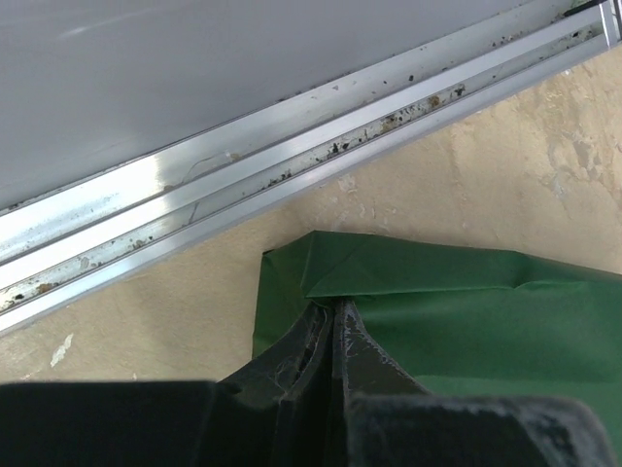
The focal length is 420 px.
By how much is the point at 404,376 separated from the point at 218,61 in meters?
0.21

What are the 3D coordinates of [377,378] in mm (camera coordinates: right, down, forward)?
(13, 27, 77)

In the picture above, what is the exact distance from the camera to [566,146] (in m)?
0.25

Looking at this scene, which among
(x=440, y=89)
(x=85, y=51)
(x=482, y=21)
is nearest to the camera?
(x=85, y=51)

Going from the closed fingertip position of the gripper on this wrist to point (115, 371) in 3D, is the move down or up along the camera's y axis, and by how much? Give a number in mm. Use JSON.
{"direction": "down", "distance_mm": 36}

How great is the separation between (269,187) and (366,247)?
67 millimetres

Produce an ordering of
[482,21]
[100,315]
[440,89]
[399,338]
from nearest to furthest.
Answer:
[399,338], [100,315], [440,89], [482,21]

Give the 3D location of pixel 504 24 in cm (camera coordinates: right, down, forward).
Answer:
(13.4, -14.5, 27.7)

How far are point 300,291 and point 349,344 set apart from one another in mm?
69

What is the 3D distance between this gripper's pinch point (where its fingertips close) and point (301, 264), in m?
0.04

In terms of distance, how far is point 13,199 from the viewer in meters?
0.22

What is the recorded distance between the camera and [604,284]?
0.616ft

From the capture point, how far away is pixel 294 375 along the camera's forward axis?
81 millimetres

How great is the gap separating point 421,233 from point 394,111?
0.238ft

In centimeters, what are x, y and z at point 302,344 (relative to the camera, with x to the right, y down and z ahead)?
(-0.2, 2.6, 9.8)

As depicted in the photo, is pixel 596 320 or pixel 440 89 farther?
pixel 440 89

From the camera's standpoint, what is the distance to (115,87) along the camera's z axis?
0.22 meters

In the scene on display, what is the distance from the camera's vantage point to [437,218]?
0.753 ft

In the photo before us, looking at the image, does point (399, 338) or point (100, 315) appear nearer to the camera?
point (399, 338)

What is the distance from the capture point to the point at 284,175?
0.749ft

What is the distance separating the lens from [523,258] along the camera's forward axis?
0.630 feet

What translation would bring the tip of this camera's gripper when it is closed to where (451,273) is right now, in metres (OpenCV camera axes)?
(0.052, -0.008, 0.027)

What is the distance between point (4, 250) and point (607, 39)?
0.38 m

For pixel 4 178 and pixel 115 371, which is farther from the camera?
pixel 4 178

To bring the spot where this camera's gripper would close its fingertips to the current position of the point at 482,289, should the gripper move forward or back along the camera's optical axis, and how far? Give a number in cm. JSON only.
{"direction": "forward", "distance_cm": 2.9}

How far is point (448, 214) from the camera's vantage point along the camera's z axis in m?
0.23

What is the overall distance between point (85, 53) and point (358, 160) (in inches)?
5.64
